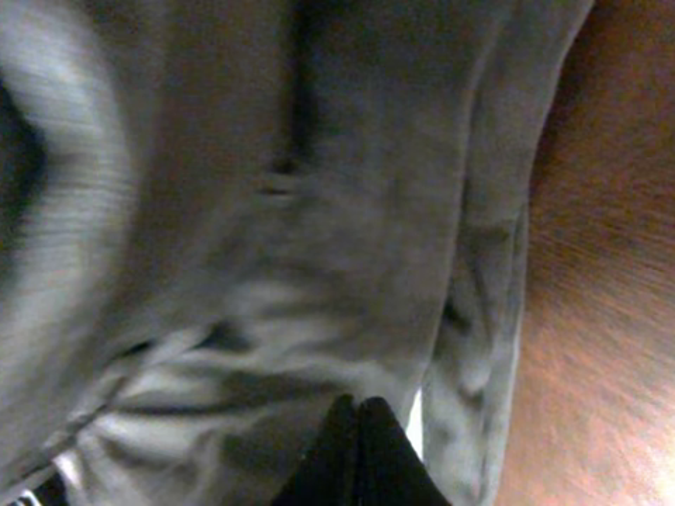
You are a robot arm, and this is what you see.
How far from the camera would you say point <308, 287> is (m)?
Around 0.117 m.
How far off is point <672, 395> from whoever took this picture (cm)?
Estimated at 8.1 cm.
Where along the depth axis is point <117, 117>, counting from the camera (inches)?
Around 3.5 in.
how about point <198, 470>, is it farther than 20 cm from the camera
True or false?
False
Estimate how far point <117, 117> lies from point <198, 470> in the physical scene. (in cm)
Roughly 10.6 cm.
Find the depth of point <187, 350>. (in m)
The depth is 0.132 m.
